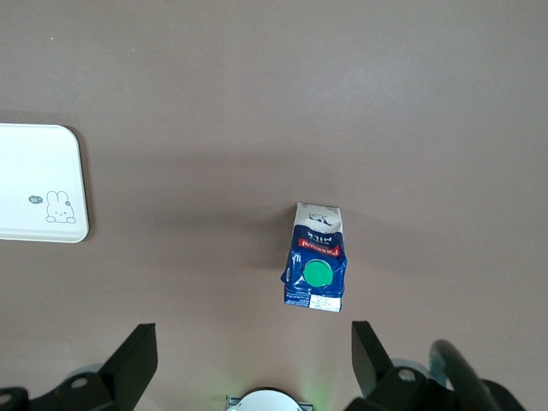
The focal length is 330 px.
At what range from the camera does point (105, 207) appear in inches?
24.44

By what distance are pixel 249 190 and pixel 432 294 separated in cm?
39.1

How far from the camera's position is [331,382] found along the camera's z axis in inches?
27.08

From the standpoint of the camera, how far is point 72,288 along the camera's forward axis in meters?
0.68

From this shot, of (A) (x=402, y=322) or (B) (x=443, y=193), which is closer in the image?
(B) (x=443, y=193)

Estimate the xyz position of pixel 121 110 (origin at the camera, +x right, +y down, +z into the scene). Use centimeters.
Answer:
(-26.8, -16.6, 56.9)

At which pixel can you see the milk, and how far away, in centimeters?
[316, 267], 40.0 centimeters

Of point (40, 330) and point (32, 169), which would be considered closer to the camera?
point (32, 169)

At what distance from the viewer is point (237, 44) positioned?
52.6 cm

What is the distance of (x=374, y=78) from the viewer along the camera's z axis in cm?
52.4

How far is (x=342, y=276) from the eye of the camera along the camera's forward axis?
40.8cm

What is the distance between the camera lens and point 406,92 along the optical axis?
525 mm

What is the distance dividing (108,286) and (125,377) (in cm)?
62.7

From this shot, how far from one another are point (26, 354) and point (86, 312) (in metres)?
0.20

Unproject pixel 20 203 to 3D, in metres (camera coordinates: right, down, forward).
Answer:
(-0.487, -0.007, 0.627)

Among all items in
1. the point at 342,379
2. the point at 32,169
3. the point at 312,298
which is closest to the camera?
the point at 312,298

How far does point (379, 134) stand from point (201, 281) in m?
0.42

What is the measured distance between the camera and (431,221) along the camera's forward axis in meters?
0.58
